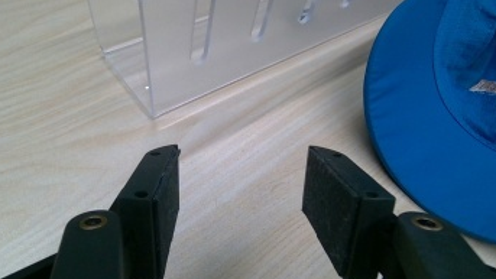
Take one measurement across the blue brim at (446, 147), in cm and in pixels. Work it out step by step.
True size ≈ 13.0 cm
Opposite edges: (384, 24), (495, 243)
Apparent size = √((495 - 384)² + (243 - 24)²) = 246 px
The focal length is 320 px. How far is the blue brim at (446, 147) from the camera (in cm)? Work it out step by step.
Depth = focal length × true size / apparent size = 320 × 13.0 / 246 = 16.9 cm
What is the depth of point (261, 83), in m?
0.201
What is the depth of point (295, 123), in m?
0.186
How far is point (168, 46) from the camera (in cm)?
14.4
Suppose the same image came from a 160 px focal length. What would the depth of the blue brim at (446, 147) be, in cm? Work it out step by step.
Depth = focal length × true size / apparent size = 160 × 13.0 / 246 = 8.5 cm
